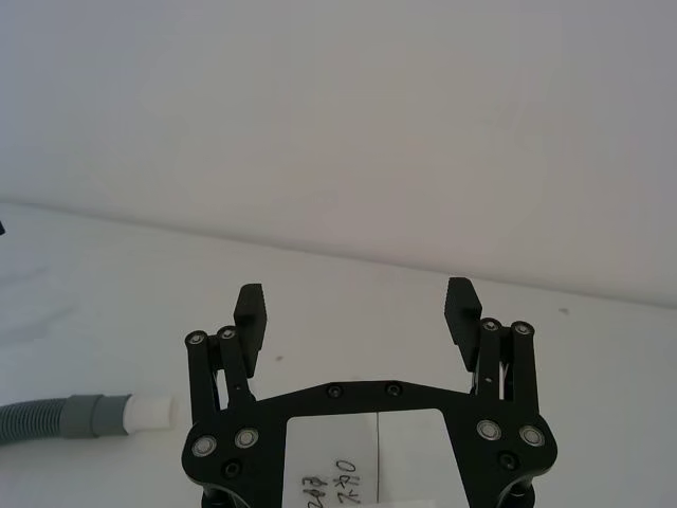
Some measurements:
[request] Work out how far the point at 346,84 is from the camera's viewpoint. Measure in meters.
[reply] ~0.403 m.
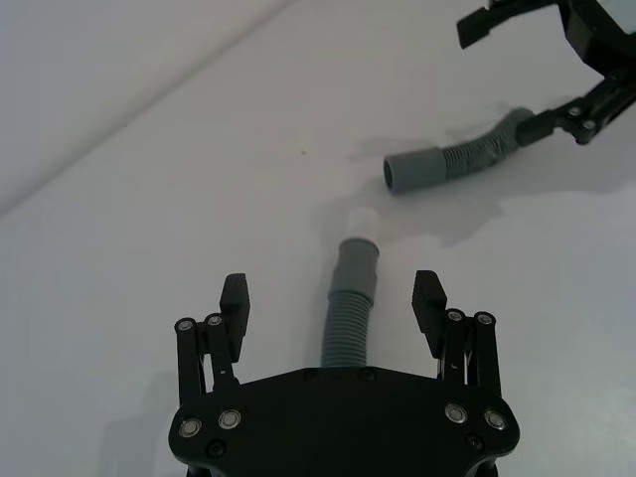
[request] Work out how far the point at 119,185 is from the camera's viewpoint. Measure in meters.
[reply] ~0.376 m.
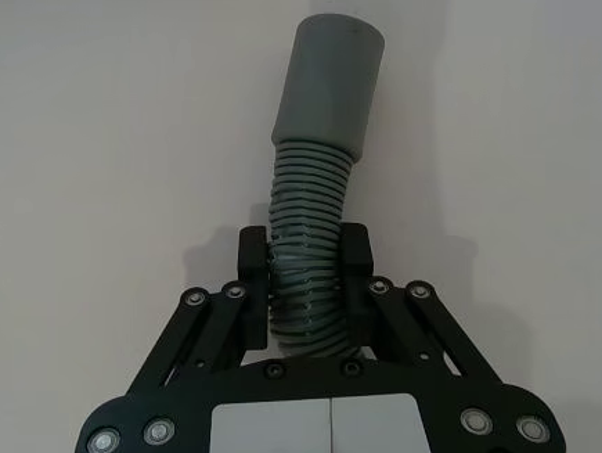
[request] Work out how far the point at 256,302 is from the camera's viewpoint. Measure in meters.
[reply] ~0.158 m.
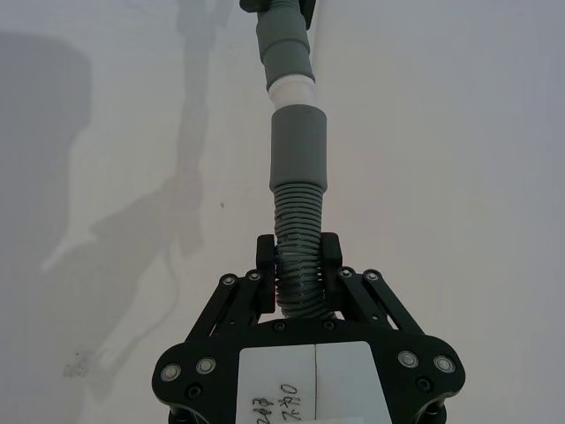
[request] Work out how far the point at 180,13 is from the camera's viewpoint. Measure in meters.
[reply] ~0.273 m.
